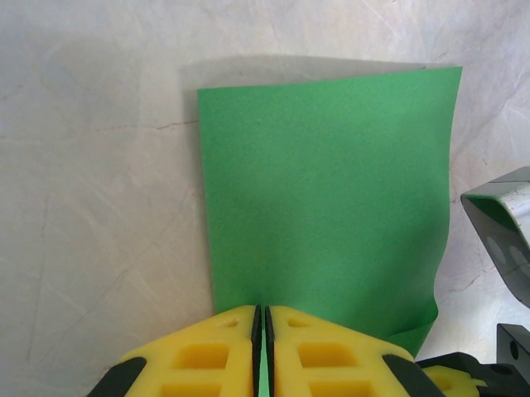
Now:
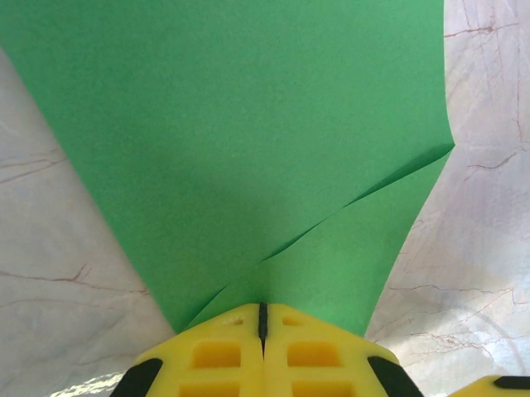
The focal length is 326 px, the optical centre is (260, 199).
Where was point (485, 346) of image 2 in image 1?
out of view
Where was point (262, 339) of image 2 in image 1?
on the gripper
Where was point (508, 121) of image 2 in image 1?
[472, 255]
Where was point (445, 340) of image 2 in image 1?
out of view
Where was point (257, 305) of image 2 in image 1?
on the gripper
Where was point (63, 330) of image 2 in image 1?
out of view
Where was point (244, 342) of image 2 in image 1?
on the gripper
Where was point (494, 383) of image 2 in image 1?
out of view
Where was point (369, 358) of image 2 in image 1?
on the gripper
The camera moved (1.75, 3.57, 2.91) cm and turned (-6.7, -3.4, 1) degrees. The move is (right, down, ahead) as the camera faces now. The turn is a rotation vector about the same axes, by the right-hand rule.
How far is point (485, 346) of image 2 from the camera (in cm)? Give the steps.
In image 1: out of view, so can't triangulate
Estimated depth: about 18.5 cm
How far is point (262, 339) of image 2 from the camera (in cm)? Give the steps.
In image 1: it moves with the camera, so can't triangulate
Estimated depth: about 7.0 cm
